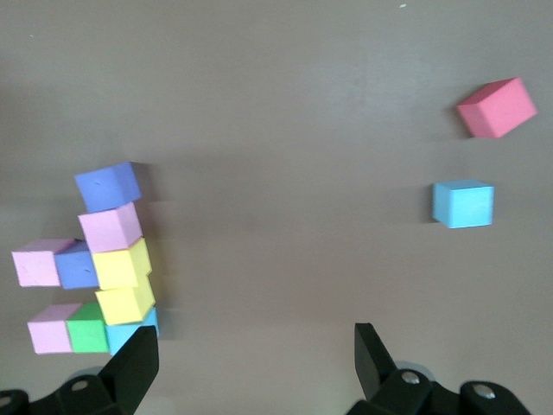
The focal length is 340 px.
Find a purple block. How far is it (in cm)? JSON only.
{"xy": [48, 332], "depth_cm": 54.7}
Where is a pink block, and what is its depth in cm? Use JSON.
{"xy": [502, 105], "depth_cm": 45.5}
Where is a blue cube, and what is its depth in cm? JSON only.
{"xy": [463, 202], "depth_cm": 49.0}
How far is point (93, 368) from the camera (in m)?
0.644
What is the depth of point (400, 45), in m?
0.489
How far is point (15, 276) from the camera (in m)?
0.598
